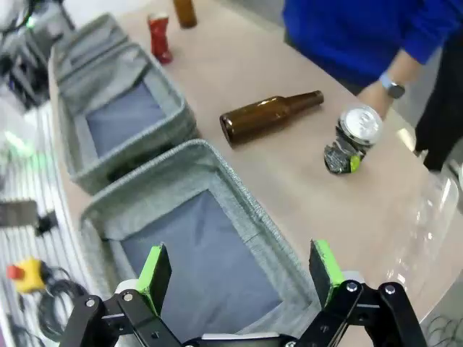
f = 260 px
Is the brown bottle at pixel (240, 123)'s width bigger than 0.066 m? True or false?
False
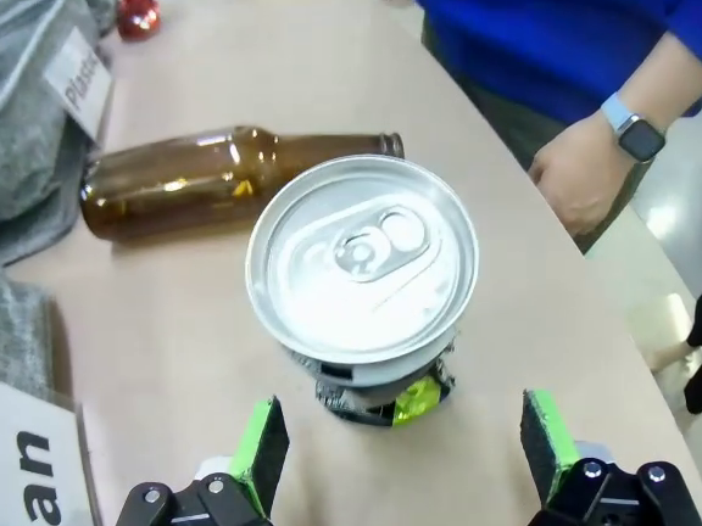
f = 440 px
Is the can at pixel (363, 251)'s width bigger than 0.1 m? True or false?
False
